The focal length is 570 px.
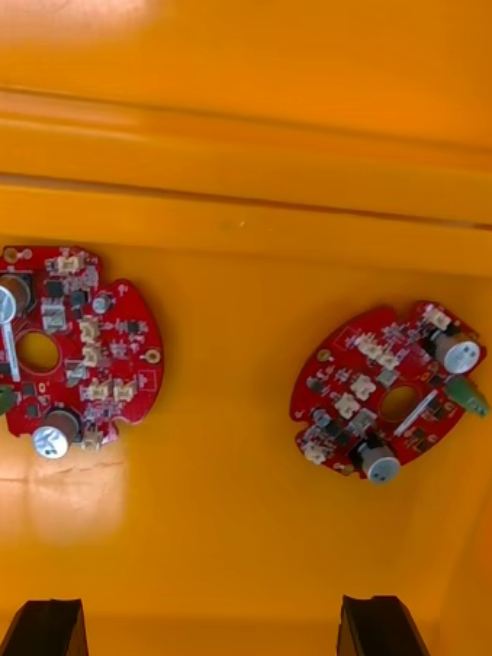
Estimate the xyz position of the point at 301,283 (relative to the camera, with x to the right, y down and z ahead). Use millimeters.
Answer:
(23, -19, 246)

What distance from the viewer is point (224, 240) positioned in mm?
172

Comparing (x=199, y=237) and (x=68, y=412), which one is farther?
(x=68, y=412)

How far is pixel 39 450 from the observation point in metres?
0.24

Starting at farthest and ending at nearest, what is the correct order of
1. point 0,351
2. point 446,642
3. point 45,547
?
1. point 446,642
2. point 45,547
3. point 0,351

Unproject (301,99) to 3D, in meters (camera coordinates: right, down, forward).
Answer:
(0.021, -0.086, 0.220)

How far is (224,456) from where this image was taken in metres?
0.28

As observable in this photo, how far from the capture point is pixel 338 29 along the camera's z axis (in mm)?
212

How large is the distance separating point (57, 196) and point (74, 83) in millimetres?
71

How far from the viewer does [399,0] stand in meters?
0.21

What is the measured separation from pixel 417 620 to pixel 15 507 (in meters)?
0.24

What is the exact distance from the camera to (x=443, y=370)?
26.3 cm

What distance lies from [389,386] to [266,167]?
13.2 cm

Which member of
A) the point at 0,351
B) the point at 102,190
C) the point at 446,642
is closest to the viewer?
the point at 102,190

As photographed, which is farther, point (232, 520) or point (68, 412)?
point (232, 520)

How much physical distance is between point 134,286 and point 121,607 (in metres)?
0.19

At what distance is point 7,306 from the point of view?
21.4cm

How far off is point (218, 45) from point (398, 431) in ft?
0.61

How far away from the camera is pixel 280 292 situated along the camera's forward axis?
24.6cm

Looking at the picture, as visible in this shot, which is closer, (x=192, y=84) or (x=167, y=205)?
(x=167, y=205)

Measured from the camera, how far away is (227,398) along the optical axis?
26.4 centimetres

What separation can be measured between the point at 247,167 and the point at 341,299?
3.98 inches

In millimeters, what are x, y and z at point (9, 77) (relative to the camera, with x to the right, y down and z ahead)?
(-86, -91, 206)
